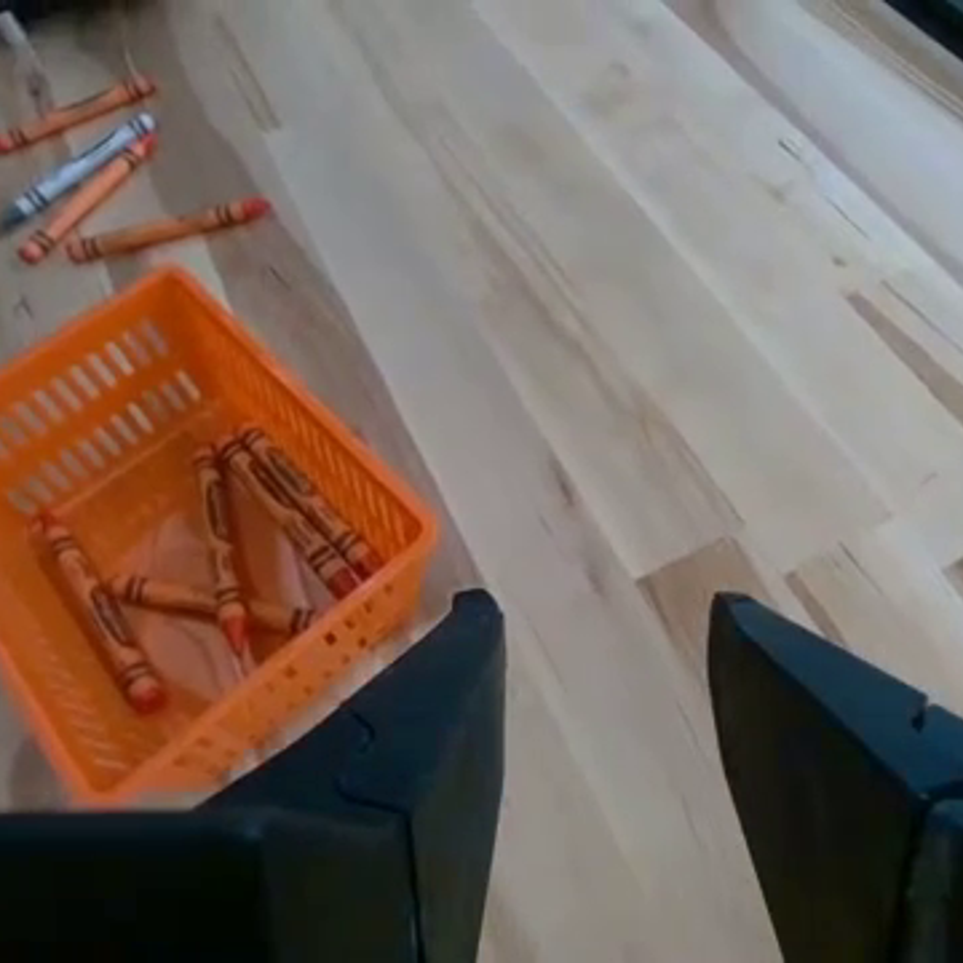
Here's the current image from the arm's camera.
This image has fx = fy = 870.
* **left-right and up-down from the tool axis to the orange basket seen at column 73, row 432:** left by 18 cm / down by 4 cm
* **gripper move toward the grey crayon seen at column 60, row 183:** left by 24 cm / up by 4 cm / forward by 34 cm
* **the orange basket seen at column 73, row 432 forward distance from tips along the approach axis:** 20 cm
